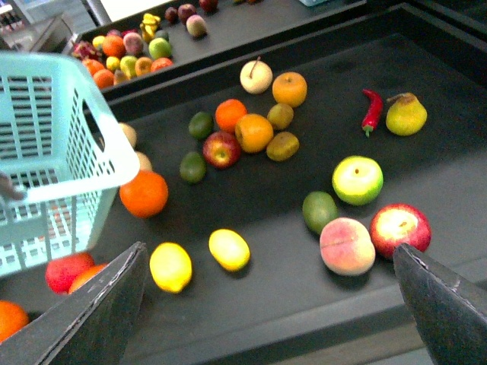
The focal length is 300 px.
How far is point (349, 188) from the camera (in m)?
0.497
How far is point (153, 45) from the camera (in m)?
1.204
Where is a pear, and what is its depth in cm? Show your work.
Location: (405, 115)
Edges: (406, 93), (406, 135)
Apparent size = 135 − 93 = 42 px
Physical size ≈ 8.2 cm
Depth = focal length × physical size ÷ apparent size = 300 × 8.2 ÷ 42 = 58.6 cm
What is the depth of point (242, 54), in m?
0.961
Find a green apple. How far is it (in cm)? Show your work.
Location: (356, 179)
Edges: (332, 180), (383, 180)
Apparent size = 383 − 332 = 51 px
Physical size ≈ 8.2 cm
Depth = focal length × physical size ÷ apparent size = 300 × 8.2 ÷ 51 = 48.2 cm
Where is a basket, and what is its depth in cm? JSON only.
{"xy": [46, 152], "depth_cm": 55.8}
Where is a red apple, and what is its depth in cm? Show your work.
Location: (400, 228)
Edges: (371, 236), (428, 222)
Apparent size = √((428 − 371)² + (236 − 222)²) = 59 px
Physical size ≈ 7.9 cm
Depth = focal length × physical size ÷ apparent size = 300 × 7.9 ÷ 59 = 40.2 cm
